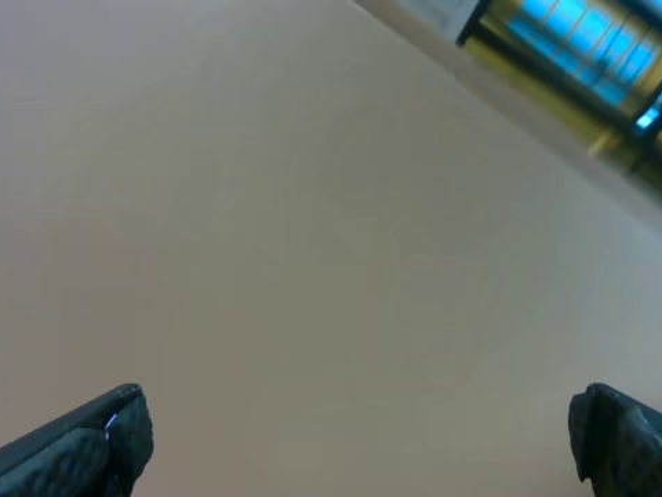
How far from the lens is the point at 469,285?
62.4 cm

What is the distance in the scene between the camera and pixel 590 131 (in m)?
2.124

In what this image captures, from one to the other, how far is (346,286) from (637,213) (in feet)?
1.466

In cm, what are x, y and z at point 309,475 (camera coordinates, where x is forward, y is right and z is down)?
(65.9, -3.0, 33.3)

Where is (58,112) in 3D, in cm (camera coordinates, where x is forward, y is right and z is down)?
(54.7, -31.6, -15.9)

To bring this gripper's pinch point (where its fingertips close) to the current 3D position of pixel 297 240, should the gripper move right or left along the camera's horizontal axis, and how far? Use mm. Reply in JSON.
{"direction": "left", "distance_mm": 50}

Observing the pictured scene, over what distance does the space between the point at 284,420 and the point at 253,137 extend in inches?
15.31

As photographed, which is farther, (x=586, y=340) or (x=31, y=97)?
(x=586, y=340)

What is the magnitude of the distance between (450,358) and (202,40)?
1.740 ft

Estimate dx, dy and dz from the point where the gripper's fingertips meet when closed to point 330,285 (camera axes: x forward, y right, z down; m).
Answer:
(0.513, -0.007, 0.015)

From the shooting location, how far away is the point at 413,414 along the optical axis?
65.3 centimetres

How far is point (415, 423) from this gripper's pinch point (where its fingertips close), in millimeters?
617

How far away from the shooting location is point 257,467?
2.127 ft

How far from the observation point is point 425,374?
64.3 centimetres

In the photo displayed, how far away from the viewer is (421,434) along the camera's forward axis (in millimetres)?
660

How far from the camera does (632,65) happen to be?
204.7 cm

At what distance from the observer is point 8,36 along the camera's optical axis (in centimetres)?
53.0

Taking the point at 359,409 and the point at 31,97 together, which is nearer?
the point at 31,97

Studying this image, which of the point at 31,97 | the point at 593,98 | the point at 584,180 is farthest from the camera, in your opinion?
the point at 593,98

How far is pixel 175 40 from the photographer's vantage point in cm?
54.2

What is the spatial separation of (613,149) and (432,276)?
204.5 centimetres

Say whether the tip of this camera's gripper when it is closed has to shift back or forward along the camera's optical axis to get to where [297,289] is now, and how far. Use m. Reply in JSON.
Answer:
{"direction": "forward", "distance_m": 0.510}

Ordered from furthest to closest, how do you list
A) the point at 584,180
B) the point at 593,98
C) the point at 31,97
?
the point at 593,98 > the point at 584,180 > the point at 31,97

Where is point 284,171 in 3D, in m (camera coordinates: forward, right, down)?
(0.577, -0.057, -0.097)

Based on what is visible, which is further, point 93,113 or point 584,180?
point 584,180

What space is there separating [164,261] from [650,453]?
1.897 feet

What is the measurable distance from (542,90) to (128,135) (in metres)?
2.117
